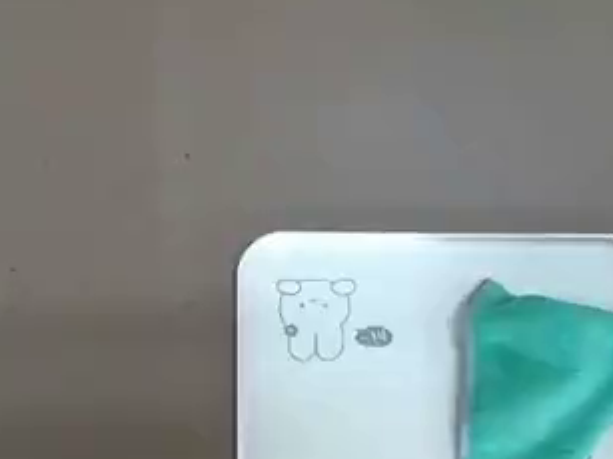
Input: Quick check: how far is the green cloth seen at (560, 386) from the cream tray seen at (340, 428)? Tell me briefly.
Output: About 6.5 in.
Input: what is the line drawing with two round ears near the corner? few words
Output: a cartoon animal, like a bear
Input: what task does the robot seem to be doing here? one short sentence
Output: It seems to be handling or folding a piece of fabric.
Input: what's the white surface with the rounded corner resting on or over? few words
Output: a plain grey-brown surface
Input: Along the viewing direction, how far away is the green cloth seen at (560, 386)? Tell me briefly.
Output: Estimated at 21.6 in.
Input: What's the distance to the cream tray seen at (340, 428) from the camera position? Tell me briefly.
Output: Close to 22.9 in.
